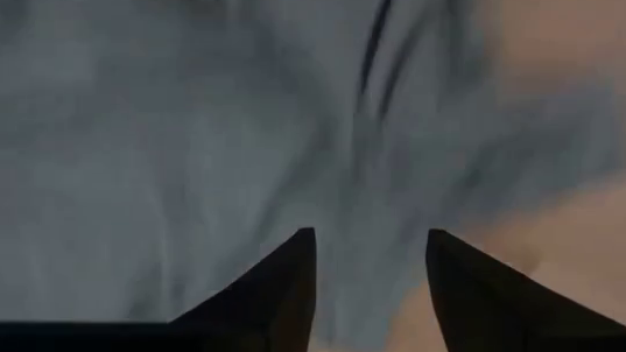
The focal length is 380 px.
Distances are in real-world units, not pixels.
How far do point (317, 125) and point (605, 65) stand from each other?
0.448ft

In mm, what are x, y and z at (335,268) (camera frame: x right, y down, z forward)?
(12, 51, 208)

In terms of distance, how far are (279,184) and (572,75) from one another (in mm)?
153

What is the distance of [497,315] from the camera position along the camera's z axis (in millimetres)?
65

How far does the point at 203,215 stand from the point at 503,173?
164mm

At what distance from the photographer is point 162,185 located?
23.0 centimetres

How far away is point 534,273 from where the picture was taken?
0.592ft

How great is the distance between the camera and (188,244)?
23.1 cm

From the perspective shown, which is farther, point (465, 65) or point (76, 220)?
point (76, 220)

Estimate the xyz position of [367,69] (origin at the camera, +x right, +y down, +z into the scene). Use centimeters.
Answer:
(2.8, -5.3, 18.9)

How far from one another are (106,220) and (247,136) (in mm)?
110

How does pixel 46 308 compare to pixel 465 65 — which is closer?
pixel 465 65

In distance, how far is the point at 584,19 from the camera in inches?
6.33

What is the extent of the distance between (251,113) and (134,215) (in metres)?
0.099

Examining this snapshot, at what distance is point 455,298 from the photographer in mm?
82

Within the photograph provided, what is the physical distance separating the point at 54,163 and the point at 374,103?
8.07 inches

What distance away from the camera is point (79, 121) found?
23.9cm

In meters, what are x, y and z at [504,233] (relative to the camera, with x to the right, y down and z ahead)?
(0.095, 0.029, 0.182)

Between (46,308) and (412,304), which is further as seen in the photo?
(46,308)

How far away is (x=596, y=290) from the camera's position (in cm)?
17.4

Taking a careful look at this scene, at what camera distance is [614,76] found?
0.160 meters
